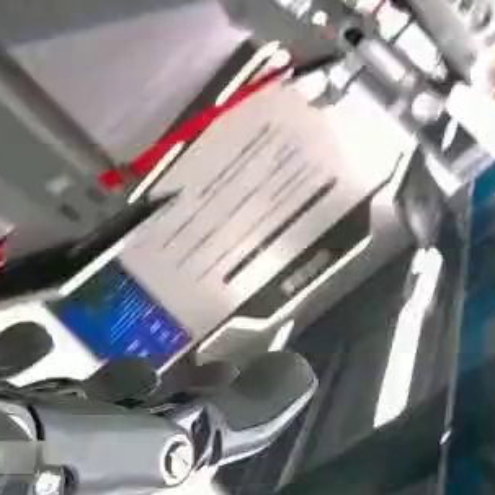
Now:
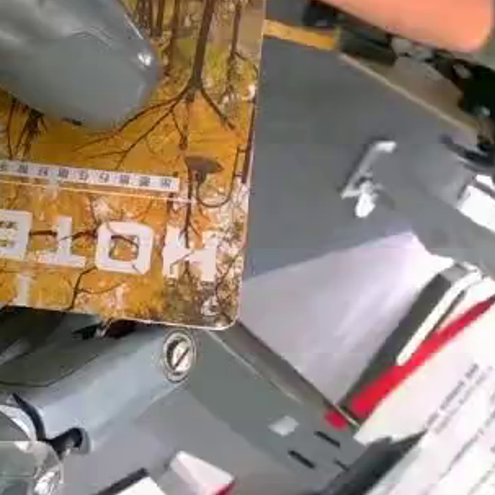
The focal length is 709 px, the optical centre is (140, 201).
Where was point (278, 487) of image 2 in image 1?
[47, 235]
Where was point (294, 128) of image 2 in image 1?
out of view
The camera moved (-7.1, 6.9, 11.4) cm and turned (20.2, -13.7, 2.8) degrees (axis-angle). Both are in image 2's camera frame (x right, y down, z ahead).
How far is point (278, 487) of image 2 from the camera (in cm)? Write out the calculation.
In image 1: (47, 235)
Lens distortion: small
Corrected for the turn = (47, 235) rotated by (-20.2, 13.7, -2.8) degrees = (227, 503)
Parallax in x = 227 - 278 = -51 px
Pixels from centre = 227 - 140 = 87 px
Depth = (focal length · move right - pixels from centre · move ahead) / parallax = (709 · (-7.1) - 87 · 11.4) / (-51) = (-5033.9 - 991.8) / (-51) = -6025.7 / (-51) = 118.2 cm
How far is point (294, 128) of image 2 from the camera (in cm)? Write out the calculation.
In image 1: out of view, so can't triangulate
Depth by eye ≈ 281.9 cm
